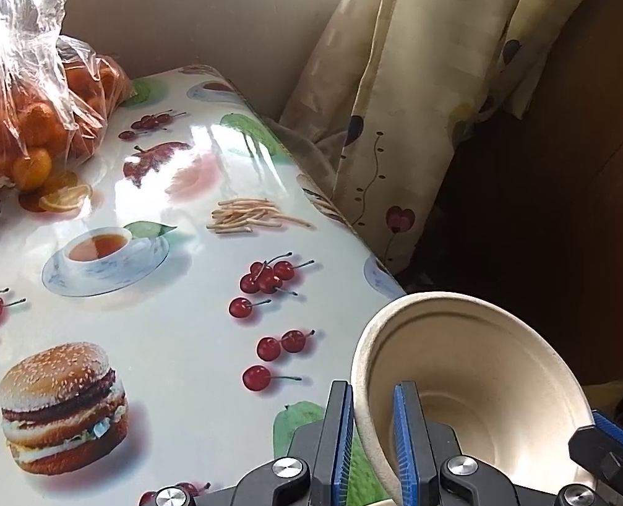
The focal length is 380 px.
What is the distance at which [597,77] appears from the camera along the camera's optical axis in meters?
0.596

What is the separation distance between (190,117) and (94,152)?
12.4cm

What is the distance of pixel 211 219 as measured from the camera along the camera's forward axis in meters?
0.334

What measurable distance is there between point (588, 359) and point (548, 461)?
800 millimetres

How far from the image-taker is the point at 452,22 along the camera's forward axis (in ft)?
1.262

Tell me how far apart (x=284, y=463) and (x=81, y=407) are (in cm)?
19.0

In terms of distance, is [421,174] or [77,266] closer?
[77,266]

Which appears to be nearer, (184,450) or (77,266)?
(184,450)

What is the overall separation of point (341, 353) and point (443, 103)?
34.8 cm

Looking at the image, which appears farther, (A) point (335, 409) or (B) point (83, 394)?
(B) point (83, 394)

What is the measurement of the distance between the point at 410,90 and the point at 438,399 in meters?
0.398

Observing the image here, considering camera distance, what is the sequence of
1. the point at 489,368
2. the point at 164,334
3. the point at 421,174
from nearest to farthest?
the point at 489,368 < the point at 164,334 < the point at 421,174

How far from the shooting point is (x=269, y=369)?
0.258 m

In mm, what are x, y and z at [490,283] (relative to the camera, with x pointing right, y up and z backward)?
(464, -72, -908)

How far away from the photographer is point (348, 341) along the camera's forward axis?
29.0 centimetres

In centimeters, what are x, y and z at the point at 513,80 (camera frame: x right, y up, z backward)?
(44.1, 41.4, -71.8)

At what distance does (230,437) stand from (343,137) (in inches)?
23.17

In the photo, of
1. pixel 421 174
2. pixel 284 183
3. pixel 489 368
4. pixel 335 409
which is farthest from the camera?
pixel 421 174

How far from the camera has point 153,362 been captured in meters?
0.235

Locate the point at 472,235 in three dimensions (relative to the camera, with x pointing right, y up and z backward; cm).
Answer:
(41.7, 5.1, -92.6)

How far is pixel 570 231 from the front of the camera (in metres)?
0.716

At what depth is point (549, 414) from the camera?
153mm

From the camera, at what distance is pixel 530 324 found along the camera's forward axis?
826 mm
